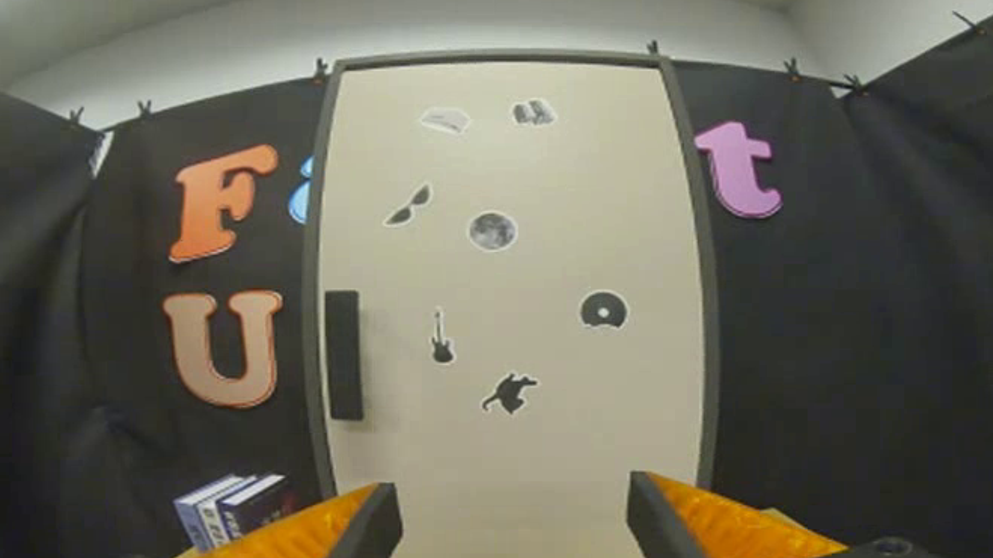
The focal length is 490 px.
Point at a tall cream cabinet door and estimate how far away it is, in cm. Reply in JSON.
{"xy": [510, 331], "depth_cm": 48.1}
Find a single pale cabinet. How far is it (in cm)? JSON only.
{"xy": [510, 466], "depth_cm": 48.1}
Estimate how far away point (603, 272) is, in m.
0.482
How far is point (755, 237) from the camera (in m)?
1.037
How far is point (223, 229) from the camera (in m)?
1.031
